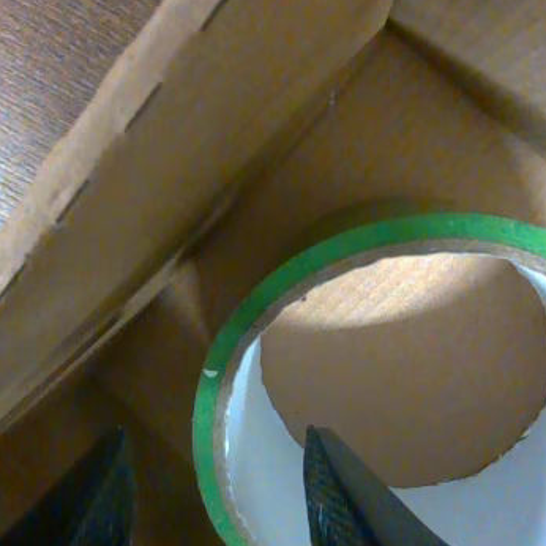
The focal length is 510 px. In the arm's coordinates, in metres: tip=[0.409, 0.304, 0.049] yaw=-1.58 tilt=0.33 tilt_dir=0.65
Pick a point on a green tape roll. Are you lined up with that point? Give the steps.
Green tape roll: at (466, 226)
Going straight down, the gripper lands at: (262, 349)
Gap right in the picture: about 0.041 m
Gap up in the picture: about 0.042 m
Picture right, in the arm's axes = (cos(yaw), sin(yaw)) = (cos(-1.58), sin(-1.58)) = (-0.009, -1.000)
Picture up, in the arm's axes = (-sin(yaw), cos(yaw)) = (1.000, -0.009)
Move = gap right * picture right + gap up * picture up = 0.041 * (-0.009, -1.000) + 0.042 * (1.000, -0.009) = (0.042, -0.041) m
Goal = tip + move = (0.409, 0.304) + (0.042, -0.041) = (0.451, 0.263) m
Length of the move = sqrt(0.042^2 + (-0.041)^2) = 0.059 m
Lined up (within 0.02 m)? 0.059 >= 0.02, so no
